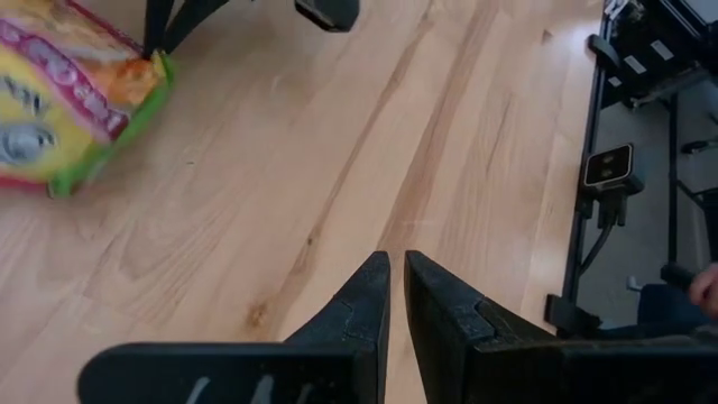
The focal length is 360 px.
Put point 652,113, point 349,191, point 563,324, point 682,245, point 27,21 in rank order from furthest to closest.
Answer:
point 652,113
point 682,245
point 563,324
point 349,191
point 27,21

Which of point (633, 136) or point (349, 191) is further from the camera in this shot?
point (633, 136)

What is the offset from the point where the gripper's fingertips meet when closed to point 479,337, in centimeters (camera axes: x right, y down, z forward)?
(0.9, 0.2, -5.2)

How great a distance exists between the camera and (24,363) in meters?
0.163

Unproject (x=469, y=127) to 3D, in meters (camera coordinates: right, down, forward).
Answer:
(0.098, -0.071, 0.330)

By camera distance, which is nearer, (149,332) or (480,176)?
(149,332)

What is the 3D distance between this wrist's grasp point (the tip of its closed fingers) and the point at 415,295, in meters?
0.024

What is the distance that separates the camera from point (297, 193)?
24.2 centimetres

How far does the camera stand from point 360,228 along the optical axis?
0.835ft

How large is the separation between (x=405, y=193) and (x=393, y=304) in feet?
0.275

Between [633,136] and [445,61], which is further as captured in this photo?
[633,136]

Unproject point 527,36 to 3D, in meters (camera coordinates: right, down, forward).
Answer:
(0.190, -0.194, 0.413)

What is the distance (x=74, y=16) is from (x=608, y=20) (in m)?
0.625

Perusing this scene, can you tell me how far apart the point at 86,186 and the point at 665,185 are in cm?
258.7

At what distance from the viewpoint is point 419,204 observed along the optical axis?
0.282 metres

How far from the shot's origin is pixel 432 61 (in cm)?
33.3

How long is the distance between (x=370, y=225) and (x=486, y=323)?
19.8 centimetres

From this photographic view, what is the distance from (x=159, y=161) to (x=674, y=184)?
2.650 meters

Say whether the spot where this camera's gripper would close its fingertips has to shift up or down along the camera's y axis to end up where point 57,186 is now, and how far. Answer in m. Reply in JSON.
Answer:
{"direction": "up", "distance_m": 0.028}

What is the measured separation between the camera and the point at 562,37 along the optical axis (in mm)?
446

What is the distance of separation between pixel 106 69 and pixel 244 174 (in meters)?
0.088

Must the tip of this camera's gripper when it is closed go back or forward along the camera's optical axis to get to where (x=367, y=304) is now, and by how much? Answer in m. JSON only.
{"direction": "back", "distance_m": 0.040}

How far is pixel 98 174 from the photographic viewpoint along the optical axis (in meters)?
0.195

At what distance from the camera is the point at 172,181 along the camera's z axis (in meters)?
0.210

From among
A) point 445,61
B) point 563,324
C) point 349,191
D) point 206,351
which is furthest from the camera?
point 445,61

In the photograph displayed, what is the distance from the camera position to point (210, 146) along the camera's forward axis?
225mm

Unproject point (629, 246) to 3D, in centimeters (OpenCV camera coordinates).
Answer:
(126.9, 19.3, 170.4)
